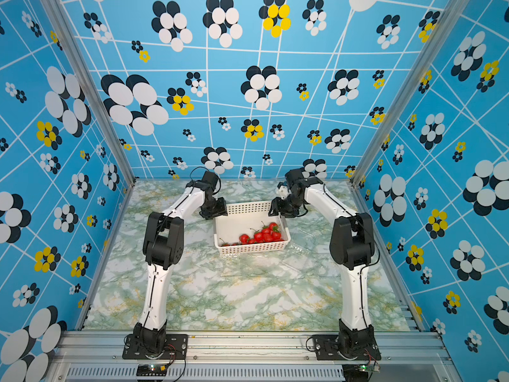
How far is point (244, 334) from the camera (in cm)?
79.0
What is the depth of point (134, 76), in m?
0.87
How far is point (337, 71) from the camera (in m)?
0.86
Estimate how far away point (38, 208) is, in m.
0.67
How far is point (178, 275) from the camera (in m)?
0.91
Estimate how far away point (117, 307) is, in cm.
83.7
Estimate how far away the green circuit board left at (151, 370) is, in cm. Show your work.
Endpoints: (135, 370), (167, 370)
Physical span: about 10.1 cm
Apparent span = 167 - 135 = 32 px
Focal length: about 230 px
Distance from the camera = focal length * physical span / apparent span = 230 * 10.1 / 32 = 72.6 cm
